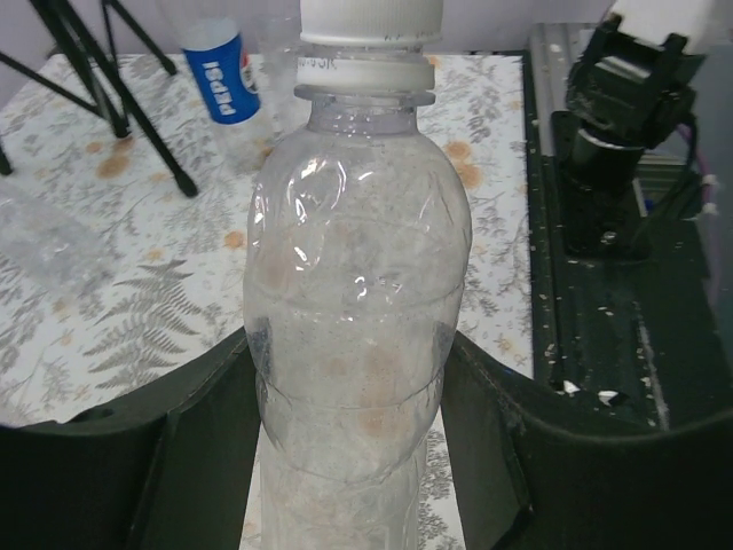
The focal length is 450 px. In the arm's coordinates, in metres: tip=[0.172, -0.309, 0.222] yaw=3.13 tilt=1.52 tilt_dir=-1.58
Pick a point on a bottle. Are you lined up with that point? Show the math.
Bottle: pixel (360, 217)
Going straight down, the gripper lands at: (353, 333)
Error right in the image ~ 0.008 m
Error up in the image ~ -0.009 m (measured in the arm's xy plane; from this camera angle, the point appears above the landing spot)
Image right, in the arm's axes = (cos(yaw), sin(yaw)) = (cos(3.13), sin(3.13)) = (-1.000, 0.012)
Image up, in the arm's axes = (-sin(yaw), cos(yaw)) = (-0.012, -1.000)
Move = error right * image right + error up * image up = 0.008 * (-1.000, 0.012) + (-0.009) * (-0.012, -1.000) = (-0.008, 0.009) m
Goal = tip + move = (0.172, -0.309) + (-0.008, 0.009) = (0.164, -0.300) m
Length of the move = sqrt((-0.008)**2 + 0.009**2) = 0.012 m
Lined up (within 0.02 m)? 0.012 < 0.02, so yes
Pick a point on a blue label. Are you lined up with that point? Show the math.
Blue label: pixel (222, 71)
Going straight down, the gripper lands at: (353, 333)
Error right in the image ~ -0.129 m
Error up in the image ~ 0.314 m
Image right, in the arm's axes = (cos(yaw), sin(yaw)) = (cos(3.13), sin(3.13)) = (-1.000, 0.012)
Image up, in the arm's axes = (-sin(yaw), cos(yaw)) = (-0.012, -1.000)
Move = error right * image right + error up * image up = -0.129 * (-1.000, 0.012) + 0.314 * (-0.012, -1.000) = (0.125, -0.316) m
Goal = tip + move = (0.172, -0.309) + (0.125, -0.316) = (0.297, -0.625) m
Length of the move = sqrt(0.125**2 + (-0.316)**2) = 0.340 m
Lined up (within 0.02 m)? 0.340 >= 0.02, so no
